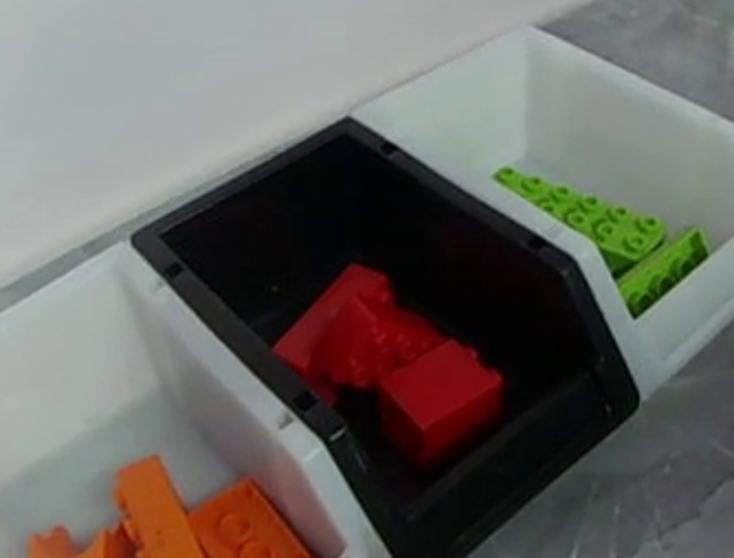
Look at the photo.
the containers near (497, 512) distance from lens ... 0.32m.
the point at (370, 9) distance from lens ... 0.58m.
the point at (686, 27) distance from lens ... 0.62m.
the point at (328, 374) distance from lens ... 0.38m.
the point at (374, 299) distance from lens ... 0.38m.
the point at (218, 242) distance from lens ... 0.40m.
